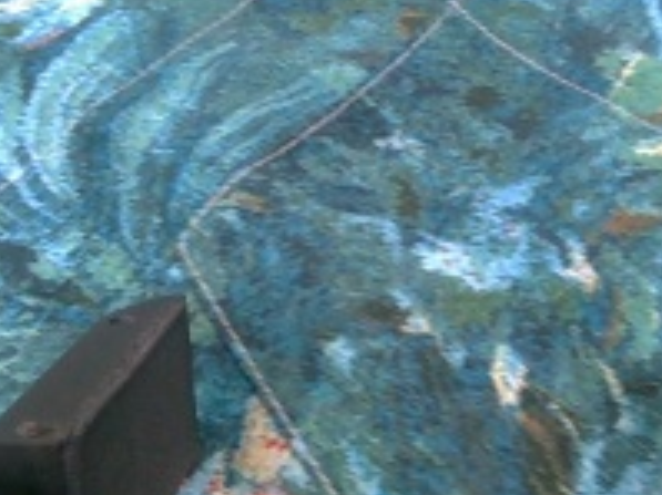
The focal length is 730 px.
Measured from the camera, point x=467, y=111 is 5.4 inches away.
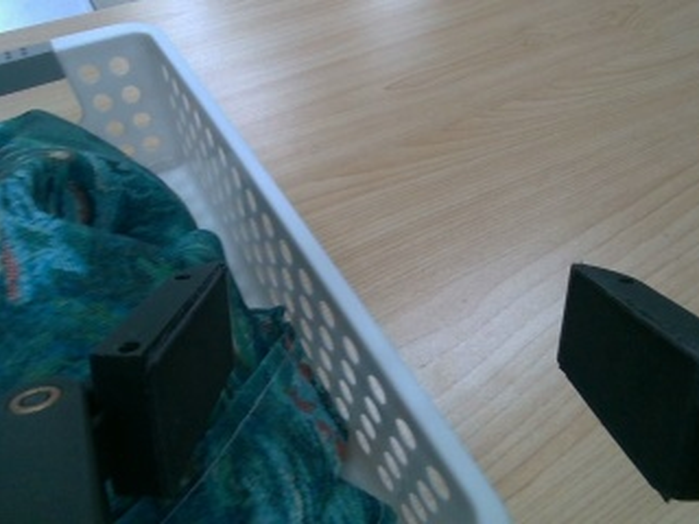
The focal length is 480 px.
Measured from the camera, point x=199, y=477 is 4.7 inches away.
